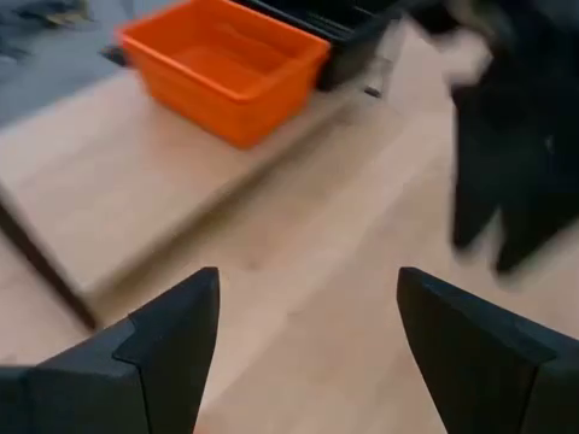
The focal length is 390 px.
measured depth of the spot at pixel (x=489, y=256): 341 mm.
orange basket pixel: (x=226, y=66)
